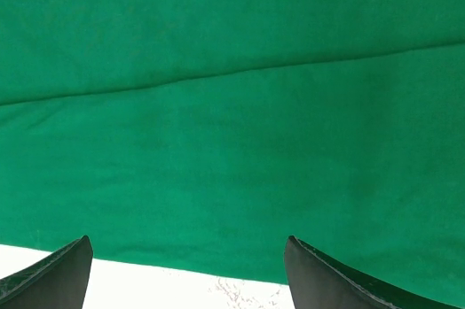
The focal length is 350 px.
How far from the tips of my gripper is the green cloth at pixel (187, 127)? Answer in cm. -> 10 cm.
